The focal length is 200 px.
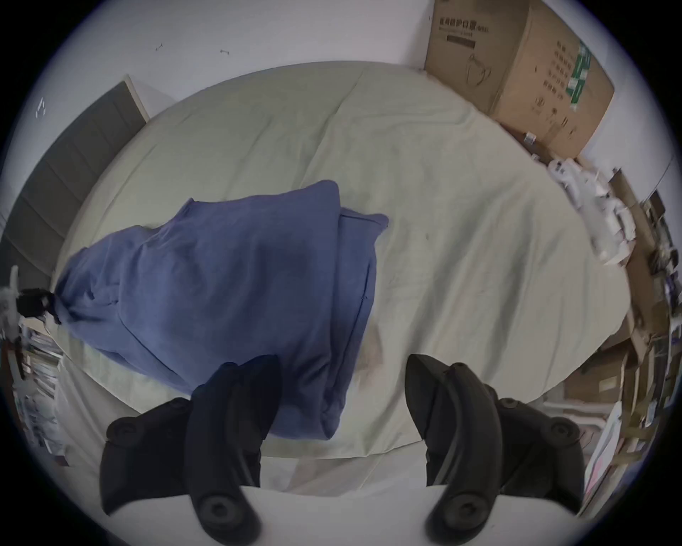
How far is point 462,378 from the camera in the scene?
7.6 cm

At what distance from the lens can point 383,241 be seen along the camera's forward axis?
0.17 metres

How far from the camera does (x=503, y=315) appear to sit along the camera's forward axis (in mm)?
146

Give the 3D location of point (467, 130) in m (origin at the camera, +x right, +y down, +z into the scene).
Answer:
(0.246, -0.278, 0.277)

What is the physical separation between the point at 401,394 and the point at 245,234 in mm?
209

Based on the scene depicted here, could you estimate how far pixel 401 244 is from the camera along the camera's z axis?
6.73 inches

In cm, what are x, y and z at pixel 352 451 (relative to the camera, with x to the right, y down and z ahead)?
(0.8, 13.3, 11.2)

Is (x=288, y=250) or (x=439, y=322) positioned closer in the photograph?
(x=439, y=322)

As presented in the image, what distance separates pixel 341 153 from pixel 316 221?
3.74 inches

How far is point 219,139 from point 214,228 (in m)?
0.17

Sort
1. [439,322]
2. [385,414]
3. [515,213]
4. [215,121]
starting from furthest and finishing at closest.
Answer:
1. [215,121]
2. [515,213]
3. [439,322]
4. [385,414]

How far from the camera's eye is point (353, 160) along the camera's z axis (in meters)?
0.21

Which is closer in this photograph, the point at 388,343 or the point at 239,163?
the point at 388,343

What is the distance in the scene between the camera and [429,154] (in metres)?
0.23

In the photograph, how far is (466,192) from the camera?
7.99 inches

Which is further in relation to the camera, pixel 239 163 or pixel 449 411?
pixel 239 163

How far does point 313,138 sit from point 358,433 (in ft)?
1.05

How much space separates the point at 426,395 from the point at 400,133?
1.038 ft

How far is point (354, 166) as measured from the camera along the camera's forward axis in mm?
208

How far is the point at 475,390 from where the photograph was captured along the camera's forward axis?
0.07m

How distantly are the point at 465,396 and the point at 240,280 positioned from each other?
197 millimetres

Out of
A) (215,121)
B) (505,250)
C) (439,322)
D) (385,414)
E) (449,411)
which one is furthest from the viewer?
(215,121)

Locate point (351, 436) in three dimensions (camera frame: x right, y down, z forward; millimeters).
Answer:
(8, 118, 115)
